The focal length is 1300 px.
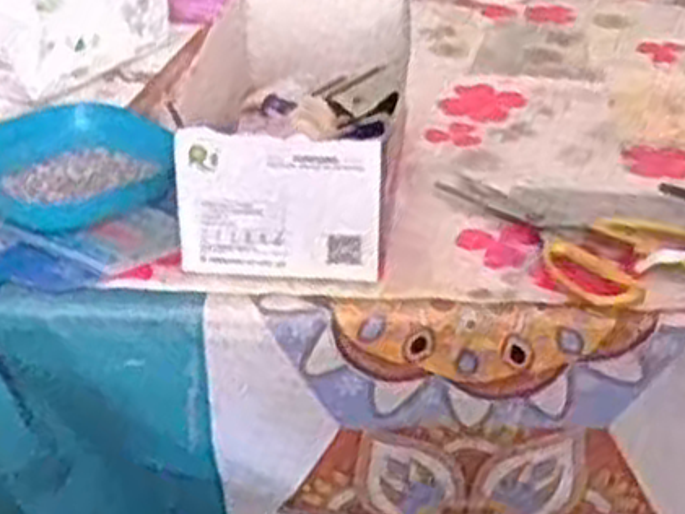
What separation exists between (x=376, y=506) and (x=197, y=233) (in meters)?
0.21

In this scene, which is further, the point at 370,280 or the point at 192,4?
the point at 192,4

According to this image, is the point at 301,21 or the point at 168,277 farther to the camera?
the point at 301,21

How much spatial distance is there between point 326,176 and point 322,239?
4.4cm

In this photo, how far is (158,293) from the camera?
77.2 cm

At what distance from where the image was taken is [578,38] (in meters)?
1.09

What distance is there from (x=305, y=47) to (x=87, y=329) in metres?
0.31

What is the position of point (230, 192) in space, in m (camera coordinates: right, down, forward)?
(-0.065, -0.037, 0.755)

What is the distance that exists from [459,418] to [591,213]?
0.16 metres

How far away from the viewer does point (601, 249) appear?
799 millimetres

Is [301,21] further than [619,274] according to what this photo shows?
Yes

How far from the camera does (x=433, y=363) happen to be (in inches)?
30.33

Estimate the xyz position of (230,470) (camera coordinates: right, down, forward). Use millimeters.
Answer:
(-71, 136, 819)

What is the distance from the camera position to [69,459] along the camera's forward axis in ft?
2.73

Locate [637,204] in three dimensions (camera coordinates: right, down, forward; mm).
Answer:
(187, -33, 848)

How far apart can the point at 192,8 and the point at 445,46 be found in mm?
209

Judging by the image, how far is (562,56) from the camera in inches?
41.73

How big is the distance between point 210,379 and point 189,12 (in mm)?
398

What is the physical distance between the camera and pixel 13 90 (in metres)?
0.94

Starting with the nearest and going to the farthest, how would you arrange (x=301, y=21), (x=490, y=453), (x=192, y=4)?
1. (x=490, y=453)
2. (x=301, y=21)
3. (x=192, y=4)

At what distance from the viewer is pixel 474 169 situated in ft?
2.94

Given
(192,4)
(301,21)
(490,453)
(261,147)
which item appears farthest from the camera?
(192,4)

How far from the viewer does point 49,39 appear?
3.080 feet
